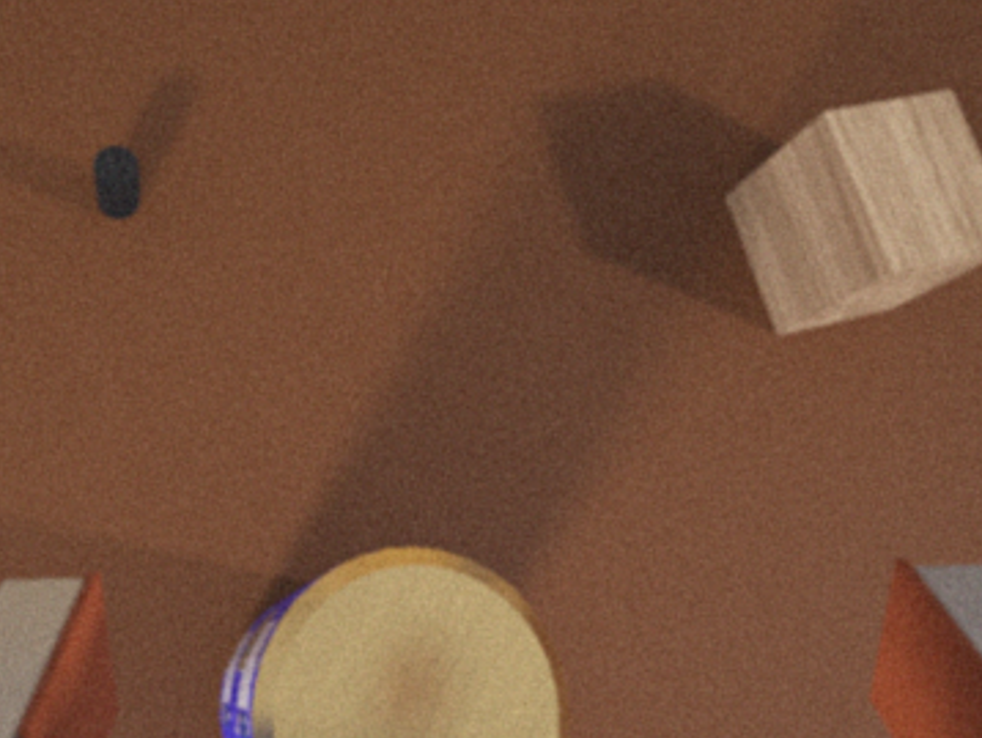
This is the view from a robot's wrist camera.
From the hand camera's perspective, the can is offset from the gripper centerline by 3 inches down.
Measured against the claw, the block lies right.
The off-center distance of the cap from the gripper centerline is 4 inches to the left.
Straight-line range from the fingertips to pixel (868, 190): 11 inches.
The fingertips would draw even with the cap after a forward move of 9 inches.
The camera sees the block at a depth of 13 inches.
